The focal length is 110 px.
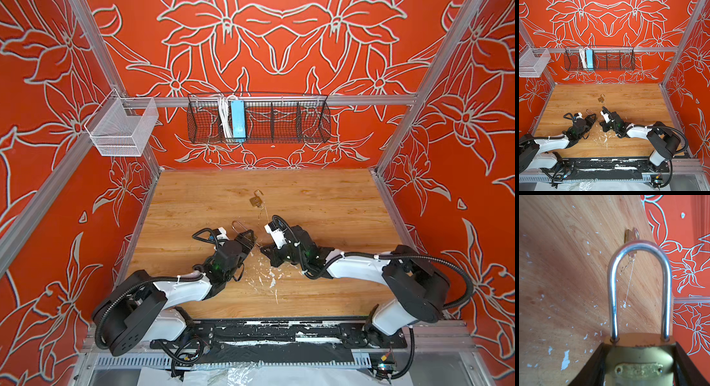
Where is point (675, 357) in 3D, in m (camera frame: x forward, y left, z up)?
(0.068, -0.043, -0.044)

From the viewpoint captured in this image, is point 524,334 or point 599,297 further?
point 599,297

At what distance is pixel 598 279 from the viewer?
0.658ft

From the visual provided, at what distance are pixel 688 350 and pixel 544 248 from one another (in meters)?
0.801

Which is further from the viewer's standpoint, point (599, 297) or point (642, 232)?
point (642, 232)

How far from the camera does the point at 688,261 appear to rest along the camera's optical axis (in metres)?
0.507

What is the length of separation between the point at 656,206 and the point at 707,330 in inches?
28.39

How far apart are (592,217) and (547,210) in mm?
73

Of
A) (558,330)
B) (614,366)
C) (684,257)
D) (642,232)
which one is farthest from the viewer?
(684,257)

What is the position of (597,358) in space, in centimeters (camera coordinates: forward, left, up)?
(7.2, 0.9, -4.0)

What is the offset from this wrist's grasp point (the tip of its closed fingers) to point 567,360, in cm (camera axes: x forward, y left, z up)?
(6.0, 7.7, -3.4)

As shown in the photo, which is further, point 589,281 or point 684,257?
point 684,257

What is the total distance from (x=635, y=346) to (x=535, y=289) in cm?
12.1

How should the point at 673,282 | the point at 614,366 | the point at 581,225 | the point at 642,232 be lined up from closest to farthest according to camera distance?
1. the point at 614,366
2. the point at 581,225
3. the point at 642,232
4. the point at 673,282

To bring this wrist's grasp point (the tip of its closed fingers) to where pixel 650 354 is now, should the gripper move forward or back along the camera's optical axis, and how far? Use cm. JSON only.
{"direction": "back", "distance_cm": 2.7}

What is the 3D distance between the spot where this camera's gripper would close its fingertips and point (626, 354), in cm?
2.8

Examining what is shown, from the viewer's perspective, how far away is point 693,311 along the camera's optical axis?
0.680 metres

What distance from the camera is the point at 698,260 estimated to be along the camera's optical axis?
481 millimetres

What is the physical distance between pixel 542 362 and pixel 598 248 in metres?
0.164

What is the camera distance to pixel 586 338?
0.176 m

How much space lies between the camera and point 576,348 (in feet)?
0.539

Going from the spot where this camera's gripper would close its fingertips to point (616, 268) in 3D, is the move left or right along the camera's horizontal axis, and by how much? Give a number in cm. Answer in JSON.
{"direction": "left", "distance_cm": 1.8}

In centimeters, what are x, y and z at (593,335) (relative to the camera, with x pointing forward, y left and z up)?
(18.5, 3.1, -6.7)

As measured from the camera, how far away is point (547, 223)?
146 mm

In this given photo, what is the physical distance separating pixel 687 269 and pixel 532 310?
0.670 meters

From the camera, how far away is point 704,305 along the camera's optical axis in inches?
25.62

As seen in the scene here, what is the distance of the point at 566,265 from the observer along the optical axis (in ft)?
0.525
